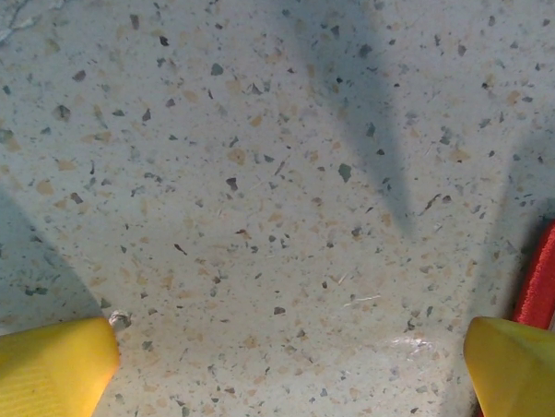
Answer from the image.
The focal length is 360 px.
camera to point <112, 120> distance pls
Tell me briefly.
About 8.2 centimeters from the camera.

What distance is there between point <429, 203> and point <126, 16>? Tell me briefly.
Roughly 8.5 centimeters in a straight line.

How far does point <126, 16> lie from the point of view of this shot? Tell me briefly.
Roughly 7.8 centimeters from the viewpoint.

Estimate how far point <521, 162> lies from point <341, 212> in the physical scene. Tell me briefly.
5.0 centimeters

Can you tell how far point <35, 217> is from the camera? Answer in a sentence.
It's about 8.5 centimeters away.

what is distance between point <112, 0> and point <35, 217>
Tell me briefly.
About 5.2 centimeters apart.

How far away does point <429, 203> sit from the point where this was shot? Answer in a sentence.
It's 9.3 centimeters away.

